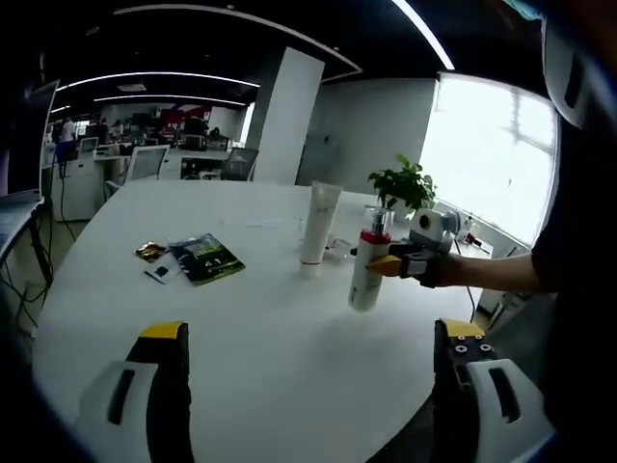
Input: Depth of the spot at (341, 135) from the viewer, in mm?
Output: Around 3243 mm.
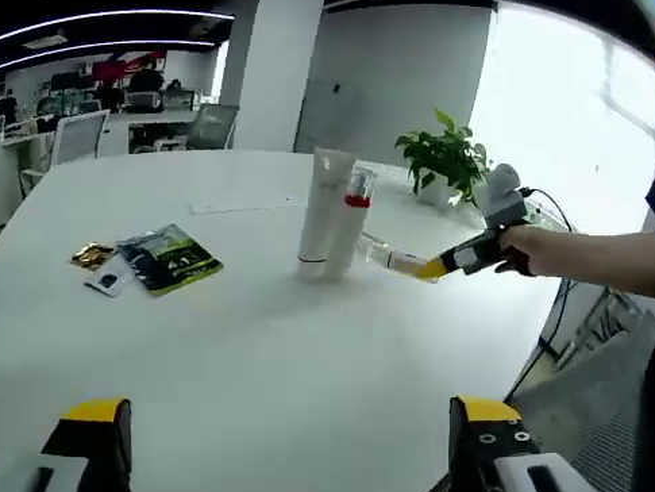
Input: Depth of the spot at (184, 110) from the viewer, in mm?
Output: Around 3251 mm.
